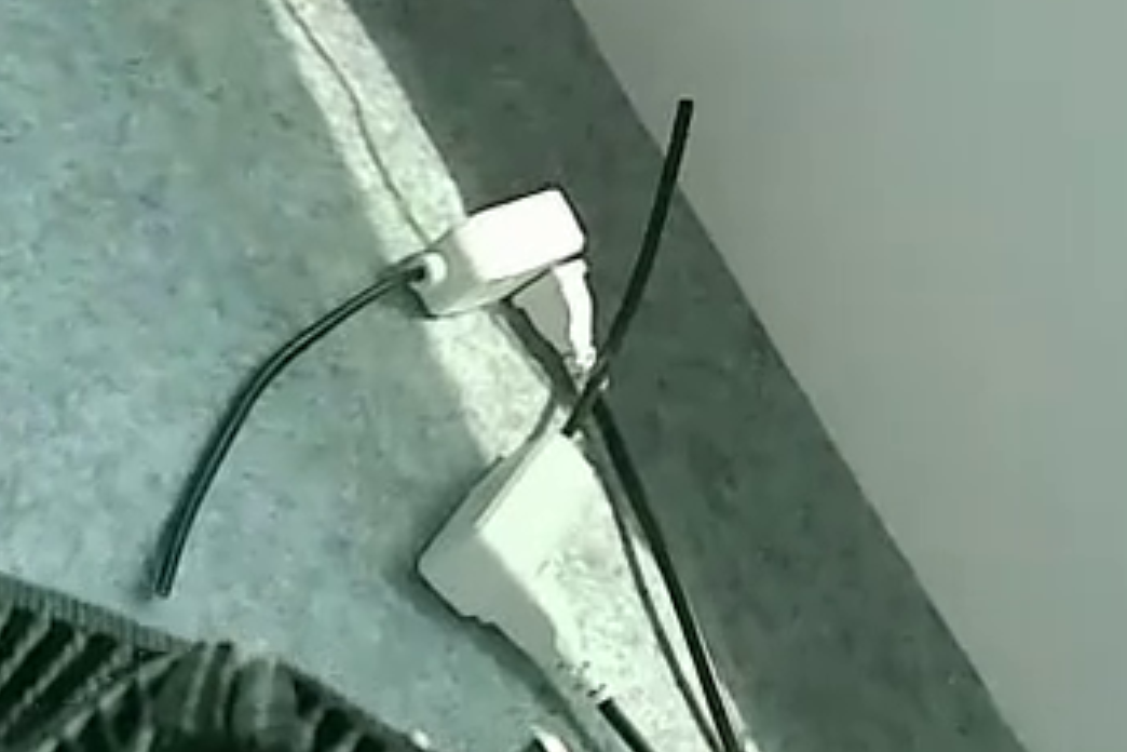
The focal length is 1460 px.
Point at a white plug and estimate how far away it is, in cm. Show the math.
Position in the image: (510, 244)
Edges: (476, 214), (514, 290)
Size in the image = sqrt((514 - 476)^2 + (290 - 214)^2) = 85 px
Physical size: about 2.6 cm
Depth = focal length * physical size / size in the image = 1460 * 2.6 / 85 = 44.7 cm
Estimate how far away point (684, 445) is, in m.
0.497
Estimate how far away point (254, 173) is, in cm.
43.0
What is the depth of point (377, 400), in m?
0.420
